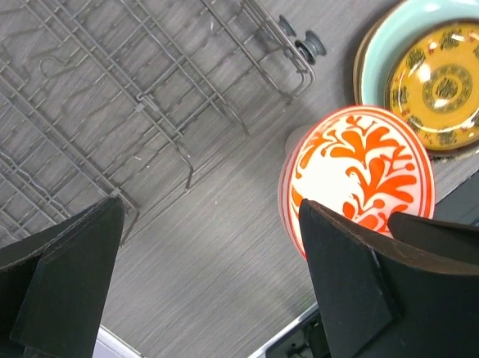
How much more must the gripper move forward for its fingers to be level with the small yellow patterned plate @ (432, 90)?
21.6 centimetres.
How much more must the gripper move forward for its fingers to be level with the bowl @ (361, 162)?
6.7 centimetres.
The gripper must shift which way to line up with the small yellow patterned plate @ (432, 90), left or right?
Right.
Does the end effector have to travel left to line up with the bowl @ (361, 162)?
No.
